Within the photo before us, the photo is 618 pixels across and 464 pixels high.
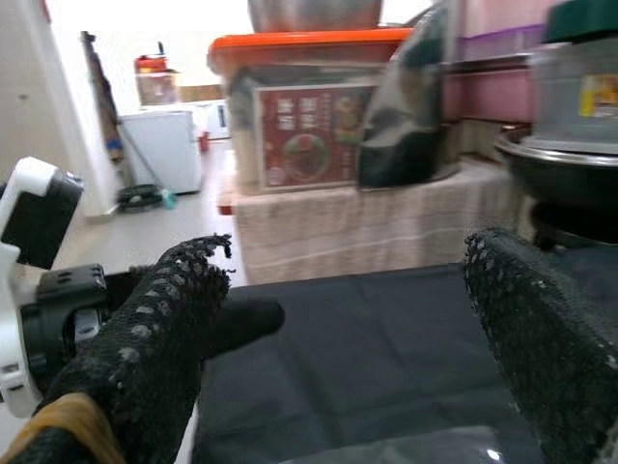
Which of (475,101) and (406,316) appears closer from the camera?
(406,316)

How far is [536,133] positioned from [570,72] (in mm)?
101

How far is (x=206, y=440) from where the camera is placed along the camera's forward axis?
244mm

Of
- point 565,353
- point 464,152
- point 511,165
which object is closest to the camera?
point 565,353

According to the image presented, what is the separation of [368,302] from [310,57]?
43.7cm

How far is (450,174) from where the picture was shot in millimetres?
728

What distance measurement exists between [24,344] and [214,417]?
13.1cm

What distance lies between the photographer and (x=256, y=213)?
655mm

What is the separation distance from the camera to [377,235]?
0.70 meters

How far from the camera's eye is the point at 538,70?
1.949 ft

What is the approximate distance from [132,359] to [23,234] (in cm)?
15.4

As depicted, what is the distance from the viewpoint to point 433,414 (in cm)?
24.3

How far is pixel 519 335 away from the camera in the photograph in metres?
0.08

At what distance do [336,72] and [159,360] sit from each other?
640 mm

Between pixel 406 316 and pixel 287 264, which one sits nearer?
pixel 406 316

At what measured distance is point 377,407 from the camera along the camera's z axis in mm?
252

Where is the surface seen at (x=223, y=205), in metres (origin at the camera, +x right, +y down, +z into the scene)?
(-0.146, -0.039, 0.680)

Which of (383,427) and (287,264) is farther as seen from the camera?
(287,264)

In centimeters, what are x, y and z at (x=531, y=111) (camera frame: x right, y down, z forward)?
(37.7, -19.6, 66.3)

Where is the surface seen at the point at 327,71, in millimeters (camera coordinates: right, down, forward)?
(31, -255, 639)

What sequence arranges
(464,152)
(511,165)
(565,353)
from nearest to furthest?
1. (565,353)
2. (511,165)
3. (464,152)

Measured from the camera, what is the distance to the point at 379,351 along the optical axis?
302 millimetres

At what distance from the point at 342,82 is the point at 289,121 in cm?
10.7
